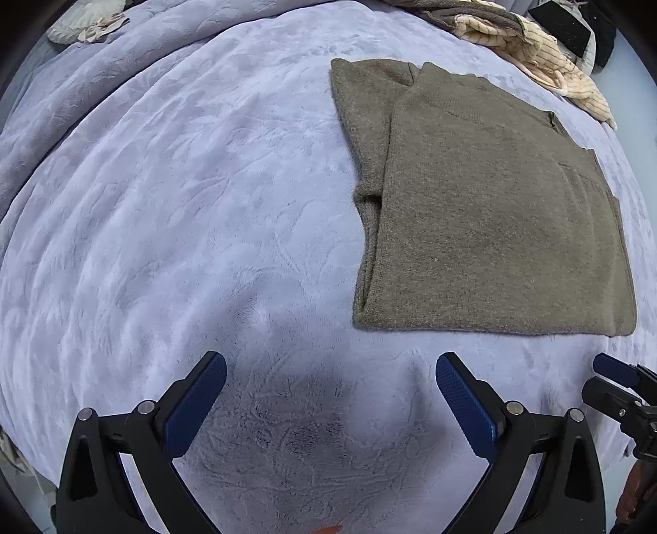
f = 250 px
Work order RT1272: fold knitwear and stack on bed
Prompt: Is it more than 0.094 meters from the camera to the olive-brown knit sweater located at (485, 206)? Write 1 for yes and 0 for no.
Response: 1

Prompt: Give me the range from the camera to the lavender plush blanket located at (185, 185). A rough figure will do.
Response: 0.15 meters

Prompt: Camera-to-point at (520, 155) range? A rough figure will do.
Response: 0.18 meters

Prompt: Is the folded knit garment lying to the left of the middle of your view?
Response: No, the folded knit garment lies to the right of the middle.

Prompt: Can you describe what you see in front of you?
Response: A folded knit garment lies on a soft, textured bedspread, with more fabric items bunched up near the top edge of the view. My two dark gripper fingers reach in from the bottom, and part of another dark gripper shows at the lower right.

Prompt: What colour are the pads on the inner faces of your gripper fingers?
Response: The pads are dark navy blue.

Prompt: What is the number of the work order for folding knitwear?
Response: RT1272

